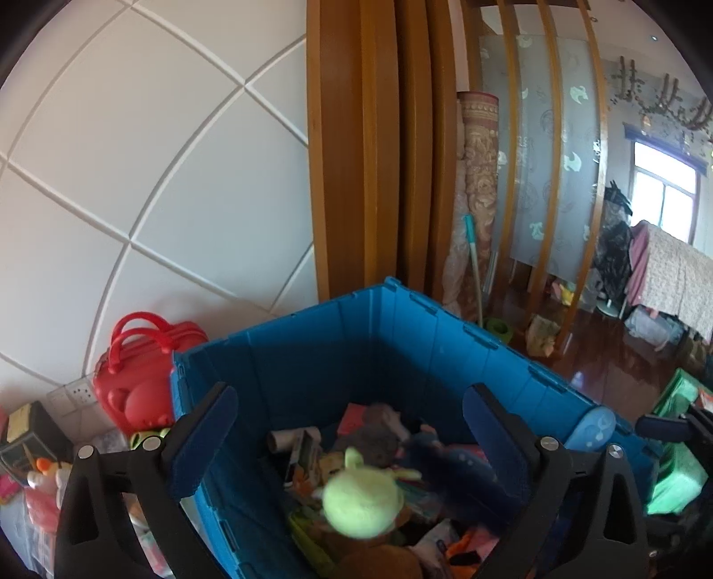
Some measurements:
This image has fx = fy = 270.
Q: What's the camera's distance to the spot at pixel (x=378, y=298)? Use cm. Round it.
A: about 53 centimeters
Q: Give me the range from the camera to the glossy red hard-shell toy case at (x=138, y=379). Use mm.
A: about 402 millimeters
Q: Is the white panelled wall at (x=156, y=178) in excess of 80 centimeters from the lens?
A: no
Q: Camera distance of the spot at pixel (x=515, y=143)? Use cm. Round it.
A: about 91 centimeters
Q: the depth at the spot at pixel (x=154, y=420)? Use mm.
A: about 425 millimeters
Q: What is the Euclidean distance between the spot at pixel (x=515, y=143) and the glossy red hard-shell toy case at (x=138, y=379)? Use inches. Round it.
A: about 60 inches
